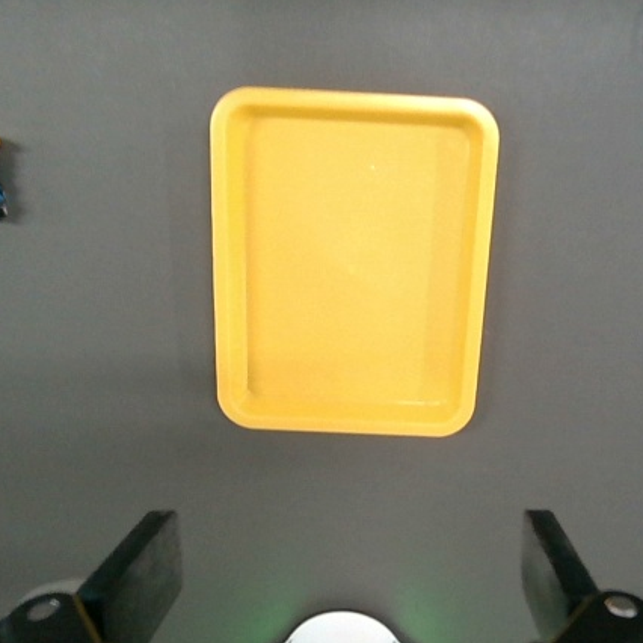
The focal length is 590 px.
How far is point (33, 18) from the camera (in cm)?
54.0
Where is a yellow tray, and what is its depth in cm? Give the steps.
Pixel: (352, 198)
Edge pixels: (340, 430), (356, 94)
Span in the image = √((356 − 340)² + (430 − 94)²) = 336 px
True span ≈ 33.2 cm
Distance = focal length × true span ÷ span in the image = 590 × 33.2 ÷ 336 = 58.3 cm
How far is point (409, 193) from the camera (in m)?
0.576
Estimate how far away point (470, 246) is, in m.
0.571
